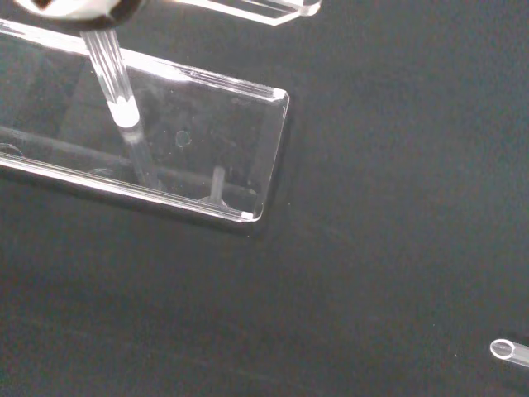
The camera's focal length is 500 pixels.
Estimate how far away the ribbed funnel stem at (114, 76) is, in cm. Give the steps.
Real span ≈ 1.6 cm
Endpoints: (99, 82), (126, 72)
Apparent span = √((126 - 99)² + (82 - 72)²) = 29 px
Depth = focal length · real span / apparent span = 500 · 1.6 / 29 = 27.6 cm
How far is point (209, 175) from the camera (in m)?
0.328
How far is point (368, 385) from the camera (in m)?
0.296
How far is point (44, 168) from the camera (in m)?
0.319
